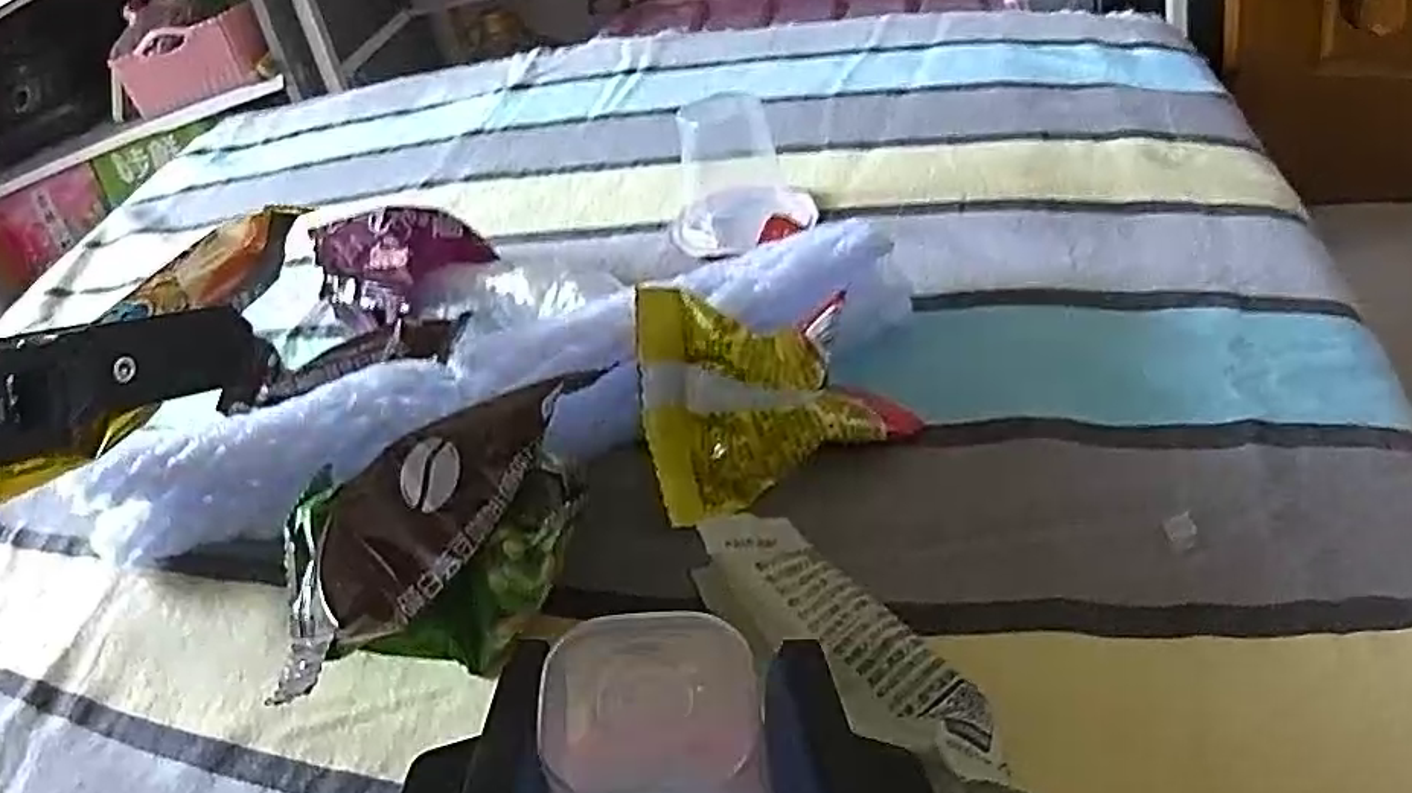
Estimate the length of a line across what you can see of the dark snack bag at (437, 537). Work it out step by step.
Actual size ≈ 5.5 cm
Edges: (286, 560), (574, 518)
Size in pixels = √((574 − 286)² + (560 − 518)²) = 291 px
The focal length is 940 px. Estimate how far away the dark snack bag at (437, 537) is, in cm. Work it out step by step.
Depth = focal length × actual size ÷ size in pixels = 940 × 5.5 ÷ 291 = 17.8 cm
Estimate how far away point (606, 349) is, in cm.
20.6
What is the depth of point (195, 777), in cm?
17.7
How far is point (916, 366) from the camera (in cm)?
22.5
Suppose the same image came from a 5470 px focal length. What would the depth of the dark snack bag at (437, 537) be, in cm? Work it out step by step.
Depth = focal length × actual size ÷ size in pixels = 5470 × 5.5 ÷ 291 = 103.4 cm
